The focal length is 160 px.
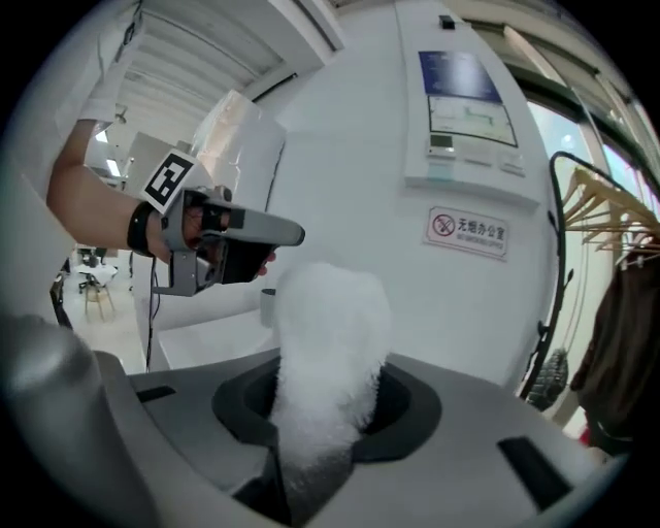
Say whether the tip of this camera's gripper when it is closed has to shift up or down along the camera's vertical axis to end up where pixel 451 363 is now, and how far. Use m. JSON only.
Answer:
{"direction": "down", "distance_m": 0.228}

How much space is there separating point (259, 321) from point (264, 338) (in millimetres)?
99

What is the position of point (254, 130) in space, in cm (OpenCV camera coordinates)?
(-34.0, -60.8, 52.0)

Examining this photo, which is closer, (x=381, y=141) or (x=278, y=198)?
(x=381, y=141)

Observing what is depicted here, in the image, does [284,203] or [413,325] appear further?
[284,203]

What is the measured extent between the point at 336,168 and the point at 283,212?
0.30 m

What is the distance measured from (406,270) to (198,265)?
46.9 centimetres

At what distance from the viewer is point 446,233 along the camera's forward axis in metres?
0.38

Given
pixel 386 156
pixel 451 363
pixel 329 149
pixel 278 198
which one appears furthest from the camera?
pixel 278 198

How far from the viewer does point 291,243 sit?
0.542 feet

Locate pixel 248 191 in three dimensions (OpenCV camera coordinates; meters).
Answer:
(-0.362, -0.331, 0.598)

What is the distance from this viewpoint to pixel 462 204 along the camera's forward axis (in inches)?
14.02

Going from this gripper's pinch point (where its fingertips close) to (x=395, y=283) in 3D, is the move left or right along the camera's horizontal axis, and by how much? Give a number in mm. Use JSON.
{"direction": "right", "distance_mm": 202}

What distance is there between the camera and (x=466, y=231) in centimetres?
35.3

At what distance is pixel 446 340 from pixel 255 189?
0.92m

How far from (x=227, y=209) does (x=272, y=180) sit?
69.6 cm

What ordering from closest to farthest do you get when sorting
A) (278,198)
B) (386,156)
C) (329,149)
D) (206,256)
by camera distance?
(206,256)
(386,156)
(329,149)
(278,198)

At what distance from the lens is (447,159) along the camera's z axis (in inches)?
13.15

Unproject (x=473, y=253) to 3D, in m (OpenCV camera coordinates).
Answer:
(0.400, -0.038, 0.343)

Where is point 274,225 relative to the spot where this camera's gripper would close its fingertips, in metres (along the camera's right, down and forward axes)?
(-0.051, -0.096, 0.046)

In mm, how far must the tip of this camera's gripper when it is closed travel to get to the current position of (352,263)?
418

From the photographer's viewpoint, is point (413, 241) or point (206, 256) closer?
point (206, 256)

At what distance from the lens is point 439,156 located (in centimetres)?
34.1

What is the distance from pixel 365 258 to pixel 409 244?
0.468ft

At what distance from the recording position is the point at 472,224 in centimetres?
34.4

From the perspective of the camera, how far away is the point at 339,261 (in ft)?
1.74

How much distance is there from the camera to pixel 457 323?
1.149ft
